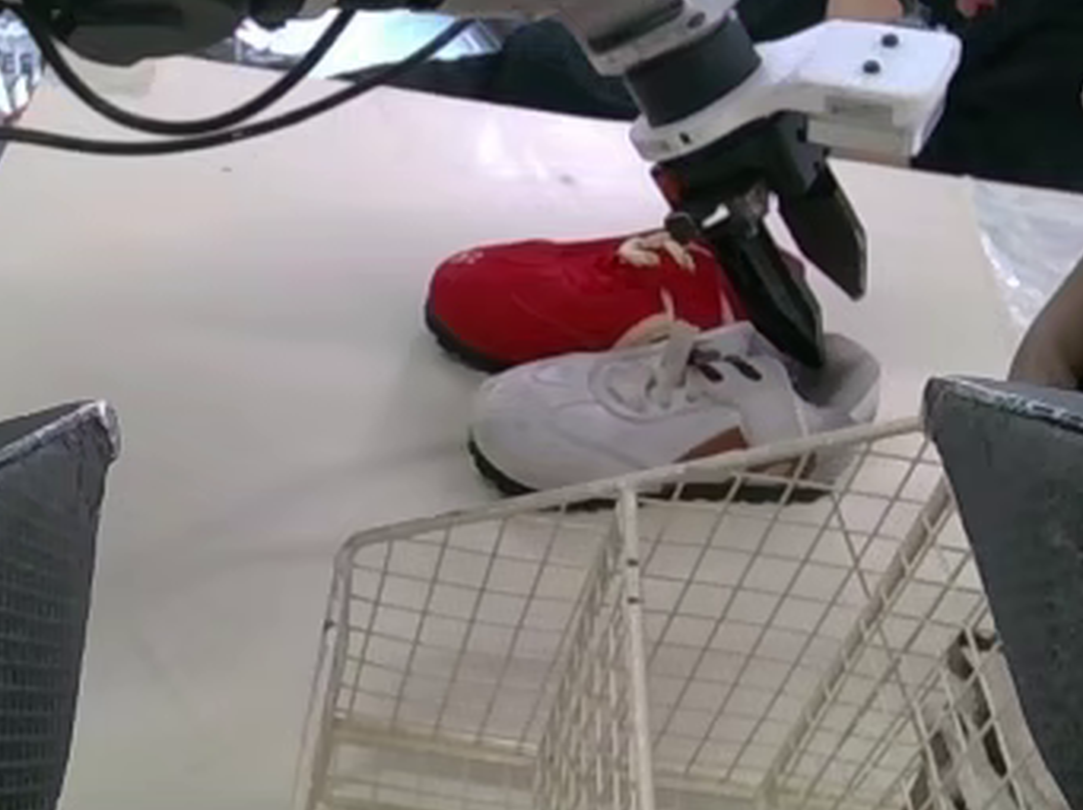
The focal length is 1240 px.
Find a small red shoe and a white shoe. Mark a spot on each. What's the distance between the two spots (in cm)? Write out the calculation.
Small red shoe: at (516, 303), depth ≈ 51.6 cm
White shoe: at (573, 420), depth ≈ 46.3 cm
Offset in the image plane ≈ 5.0 cm
Depth offset = 51.6 − 46.3 = 5.3 cm
Straight-line distance = √(offset in the image plane² + depth offset²) = √(5.0² + 5.3²) = 7.3 cm
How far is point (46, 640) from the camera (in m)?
0.086
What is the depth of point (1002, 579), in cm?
9.2
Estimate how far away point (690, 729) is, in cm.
40.4
